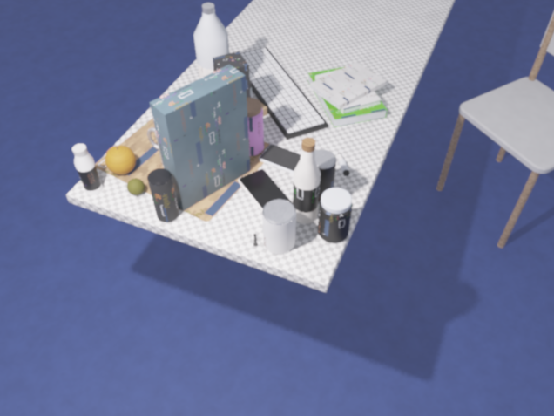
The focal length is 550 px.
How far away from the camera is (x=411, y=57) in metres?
1.787

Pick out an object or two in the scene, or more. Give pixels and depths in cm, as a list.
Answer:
- bottle (87,170): 131.3 cm
- can (163,194): 123.9 cm
- jar (334,214): 119.3 cm

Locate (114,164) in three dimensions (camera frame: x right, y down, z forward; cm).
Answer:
(-40.1, -10.7, 137.4)

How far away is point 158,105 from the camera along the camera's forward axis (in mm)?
1140

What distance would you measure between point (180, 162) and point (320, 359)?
0.999 m

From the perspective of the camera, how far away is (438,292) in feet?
6.881

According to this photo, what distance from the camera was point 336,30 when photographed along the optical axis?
1.897 metres

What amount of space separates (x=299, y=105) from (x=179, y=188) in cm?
49.5

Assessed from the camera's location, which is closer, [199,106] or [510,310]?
[199,106]

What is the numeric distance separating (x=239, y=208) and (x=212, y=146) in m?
0.168

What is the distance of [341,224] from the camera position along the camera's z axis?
1.215 m

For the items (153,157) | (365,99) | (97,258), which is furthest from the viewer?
(97,258)

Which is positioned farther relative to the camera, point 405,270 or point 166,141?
point 405,270

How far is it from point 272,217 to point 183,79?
723mm

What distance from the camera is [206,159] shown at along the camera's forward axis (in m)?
1.285

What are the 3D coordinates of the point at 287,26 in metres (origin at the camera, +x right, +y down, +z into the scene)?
(0.038, -0.631, 1.914)

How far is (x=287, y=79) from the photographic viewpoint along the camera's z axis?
5.498 feet

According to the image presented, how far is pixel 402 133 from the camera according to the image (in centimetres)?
273.0
